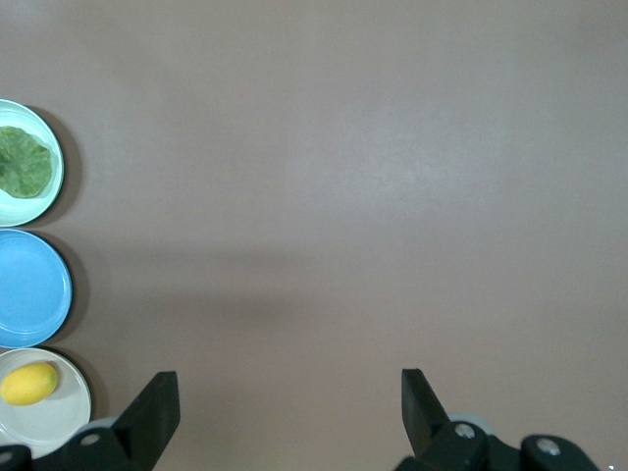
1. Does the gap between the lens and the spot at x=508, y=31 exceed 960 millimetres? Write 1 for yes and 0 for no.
0
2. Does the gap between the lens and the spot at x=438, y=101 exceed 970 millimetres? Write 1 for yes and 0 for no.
0
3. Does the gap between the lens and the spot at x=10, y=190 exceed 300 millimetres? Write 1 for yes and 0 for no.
1
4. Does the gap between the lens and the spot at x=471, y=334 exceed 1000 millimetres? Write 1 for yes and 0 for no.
0
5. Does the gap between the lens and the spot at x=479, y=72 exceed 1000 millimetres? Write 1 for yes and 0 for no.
0
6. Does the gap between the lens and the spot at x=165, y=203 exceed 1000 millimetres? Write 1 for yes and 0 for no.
0
